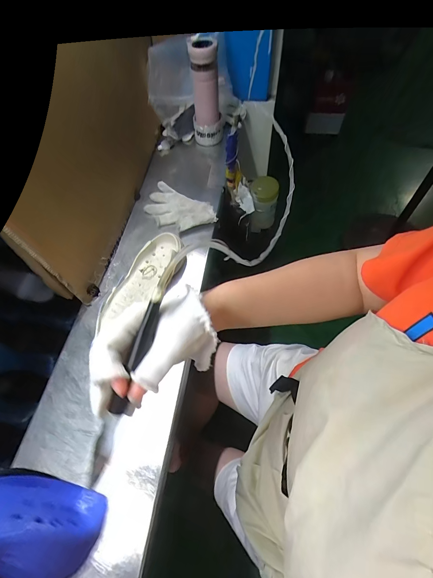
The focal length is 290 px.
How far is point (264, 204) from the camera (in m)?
0.793
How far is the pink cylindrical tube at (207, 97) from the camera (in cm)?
73.2
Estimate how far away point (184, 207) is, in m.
0.668
